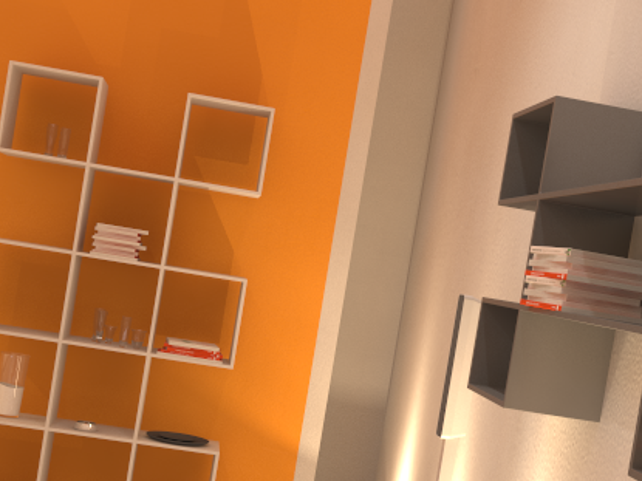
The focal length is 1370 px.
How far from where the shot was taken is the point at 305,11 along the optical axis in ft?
22.0

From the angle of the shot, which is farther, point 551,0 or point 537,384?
point 551,0

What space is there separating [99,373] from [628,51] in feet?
11.9

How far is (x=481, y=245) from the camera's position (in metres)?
5.30

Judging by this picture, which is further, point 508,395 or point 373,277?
point 373,277

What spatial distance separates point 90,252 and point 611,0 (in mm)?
2995

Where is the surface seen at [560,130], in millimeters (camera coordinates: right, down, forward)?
(597, -273, 3410)

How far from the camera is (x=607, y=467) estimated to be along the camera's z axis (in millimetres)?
3291

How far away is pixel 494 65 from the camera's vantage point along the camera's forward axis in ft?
18.6

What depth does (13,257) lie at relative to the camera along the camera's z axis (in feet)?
21.6

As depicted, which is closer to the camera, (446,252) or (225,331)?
(446,252)

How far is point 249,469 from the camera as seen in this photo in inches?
263

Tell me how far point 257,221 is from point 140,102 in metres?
0.79

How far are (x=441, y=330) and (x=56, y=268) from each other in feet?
6.35

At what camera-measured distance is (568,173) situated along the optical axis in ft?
11.2

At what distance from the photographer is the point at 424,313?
636cm

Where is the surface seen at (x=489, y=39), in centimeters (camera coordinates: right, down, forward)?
(72, -85, 588)

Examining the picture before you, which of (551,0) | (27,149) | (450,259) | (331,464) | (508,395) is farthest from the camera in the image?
(331,464)

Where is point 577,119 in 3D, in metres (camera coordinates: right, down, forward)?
(0.64, -0.30, 3.41)

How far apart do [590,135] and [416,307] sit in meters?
3.26

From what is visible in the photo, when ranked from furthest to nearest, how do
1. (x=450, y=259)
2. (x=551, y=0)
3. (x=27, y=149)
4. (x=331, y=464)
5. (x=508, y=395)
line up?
1. (x=331, y=464)
2. (x=27, y=149)
3. (x=450, y=259)
4. (x=551, y=0)
5. (x=508, y=395)

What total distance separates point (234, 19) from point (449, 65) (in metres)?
1.08

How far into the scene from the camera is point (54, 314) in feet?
21.6
